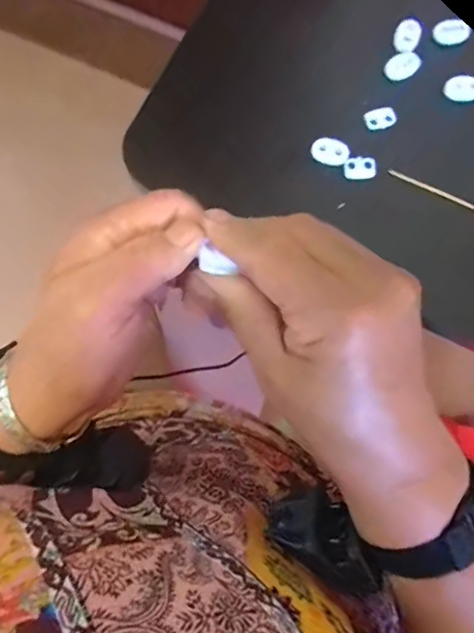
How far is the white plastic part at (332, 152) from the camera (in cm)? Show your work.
Opposite edges: (310, 151), (350, 151)
True size ≈ 2.5 cm
Apparent size = 350 − 310 = 40 px
Focal length ≈ 490 px
Depth = focal length × true size ÷ apparent size = 490 × 2.5 ÷ 40 = 30.6 cm
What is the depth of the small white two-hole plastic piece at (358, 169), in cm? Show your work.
Opposite edges: (343, 168), (376, 168)
True size ≈ 2.1 cm
Apparent size = 376 − 343 = 33 px
Depth = focal length × true size ÷ apparent size = 490 × 2.1 ÷ 33 = 31.2 cm
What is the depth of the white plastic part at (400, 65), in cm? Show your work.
Opposite edges: (384, 66), (420, 66)
True size ≈ 2.3 cm
Apparent size = 420 − 384 = 36 px
Depth = focal length × true size ÷ apparent size = 490 × 2.3 ÷ 36 = 31.3 cm
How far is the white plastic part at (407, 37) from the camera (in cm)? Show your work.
Opposite edges: (407, 18), (407, 51)
True size ≈ 2.2 cm
Apparent size = 51 − 18 = 33 px
Depth = focal length × true size ÷ apparent size = 490 × 2.2 ÷ 33 = 32.7 cm
